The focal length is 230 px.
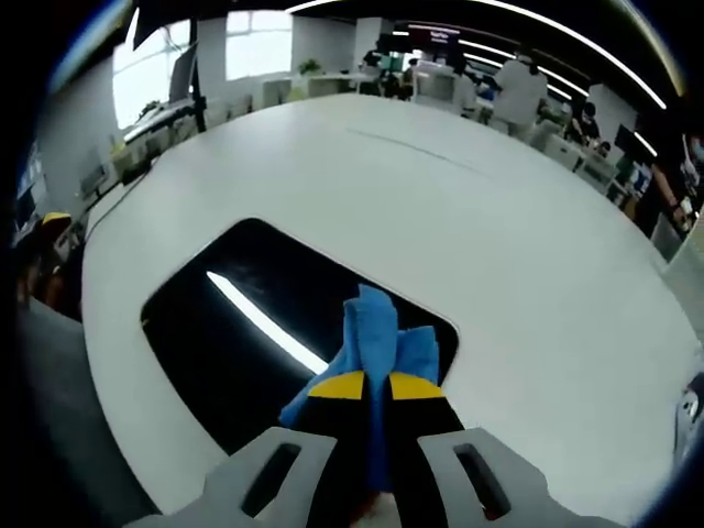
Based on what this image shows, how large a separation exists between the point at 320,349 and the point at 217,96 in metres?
5.187

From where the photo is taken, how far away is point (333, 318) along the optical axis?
15.1 centimetres

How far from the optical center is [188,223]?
21.2 centimetres

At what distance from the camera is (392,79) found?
3.211 m

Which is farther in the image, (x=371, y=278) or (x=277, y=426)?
(x=371, y=278)

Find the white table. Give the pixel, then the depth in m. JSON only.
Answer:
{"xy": [528, 230], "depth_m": 0.254}

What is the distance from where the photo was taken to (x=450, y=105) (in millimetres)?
1522

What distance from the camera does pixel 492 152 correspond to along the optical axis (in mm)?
467

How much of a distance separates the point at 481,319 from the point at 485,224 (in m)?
0.134

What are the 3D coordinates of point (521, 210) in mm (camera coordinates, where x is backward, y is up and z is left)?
(-286, 90, -236)

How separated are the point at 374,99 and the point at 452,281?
3.158 feet

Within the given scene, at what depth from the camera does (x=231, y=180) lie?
0.274 m

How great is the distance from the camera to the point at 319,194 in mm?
255

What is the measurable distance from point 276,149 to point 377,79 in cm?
427.0

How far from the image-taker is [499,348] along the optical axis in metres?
0.148

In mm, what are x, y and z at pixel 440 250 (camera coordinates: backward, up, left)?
(-210, 18, -70)

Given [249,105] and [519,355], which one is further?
[249,105]

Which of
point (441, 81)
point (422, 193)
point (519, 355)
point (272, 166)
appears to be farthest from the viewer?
point (441, 81)
